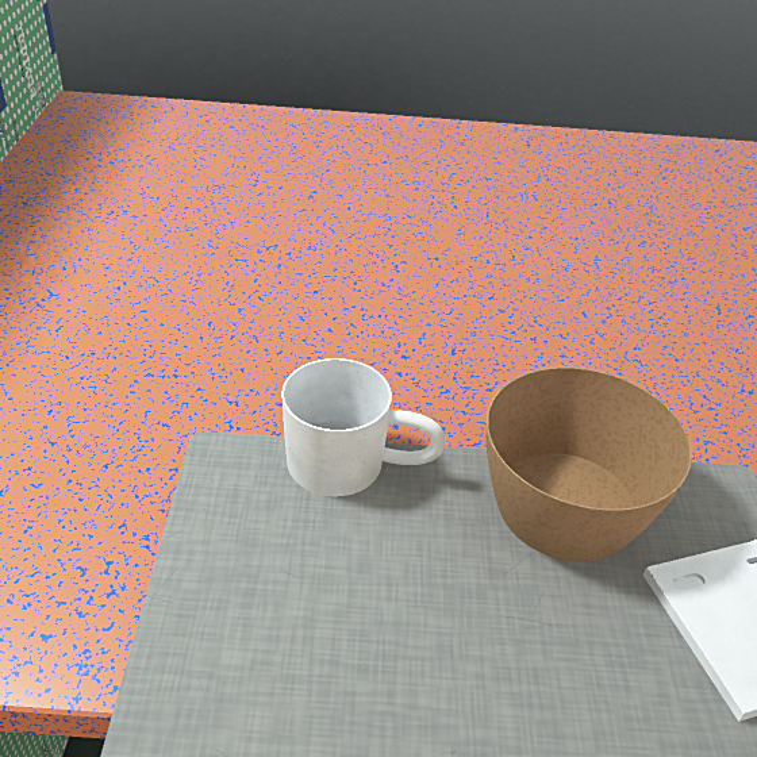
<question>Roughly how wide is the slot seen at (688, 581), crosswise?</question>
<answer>10 millimeters</answer>
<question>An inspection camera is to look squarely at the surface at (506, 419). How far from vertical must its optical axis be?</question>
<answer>77 deg</answer>
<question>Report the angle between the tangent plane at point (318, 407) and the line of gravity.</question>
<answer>3 deg</answer>
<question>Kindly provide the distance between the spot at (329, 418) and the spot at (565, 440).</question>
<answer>174 millimeters</answer>
